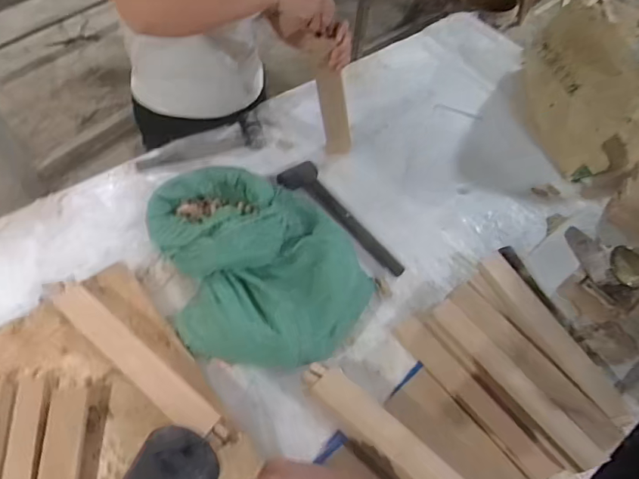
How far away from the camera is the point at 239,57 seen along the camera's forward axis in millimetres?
1046

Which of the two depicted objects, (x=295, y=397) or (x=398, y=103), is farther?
(x=398, y=103)

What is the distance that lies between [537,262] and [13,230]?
3.393 feet

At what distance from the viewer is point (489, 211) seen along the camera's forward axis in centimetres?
106.3

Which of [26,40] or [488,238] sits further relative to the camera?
[26,40]

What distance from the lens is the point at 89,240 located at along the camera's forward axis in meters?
0.94

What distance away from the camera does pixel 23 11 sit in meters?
2.30

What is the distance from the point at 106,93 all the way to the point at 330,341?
6.602ft

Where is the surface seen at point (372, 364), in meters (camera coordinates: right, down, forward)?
(0.092, 0.218, 0.841)

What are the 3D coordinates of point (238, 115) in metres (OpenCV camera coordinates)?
(-0.192, -0.293, 1.146)

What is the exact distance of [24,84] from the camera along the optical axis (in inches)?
85.44

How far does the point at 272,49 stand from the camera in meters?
1.73

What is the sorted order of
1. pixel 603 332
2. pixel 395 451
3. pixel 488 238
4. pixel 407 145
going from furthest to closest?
pixel 407 145 > pixel 488 238 > pixel 603 332 > pixel 395 451

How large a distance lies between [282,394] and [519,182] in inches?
26.78

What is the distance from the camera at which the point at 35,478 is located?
26.14 inches

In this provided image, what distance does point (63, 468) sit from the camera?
0.67m

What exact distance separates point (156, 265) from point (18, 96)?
68.08 inches

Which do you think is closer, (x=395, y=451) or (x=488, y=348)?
(x=395, y=451)

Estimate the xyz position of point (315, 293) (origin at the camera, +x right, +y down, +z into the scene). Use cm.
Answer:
(-0.7, 9.5, 84.7)

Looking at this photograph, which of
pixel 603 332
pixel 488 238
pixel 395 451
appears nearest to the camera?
pixel 395 451

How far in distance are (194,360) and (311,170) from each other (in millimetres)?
465

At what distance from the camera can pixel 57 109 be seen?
2153 millimetres

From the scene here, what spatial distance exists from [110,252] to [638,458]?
42.10 inches
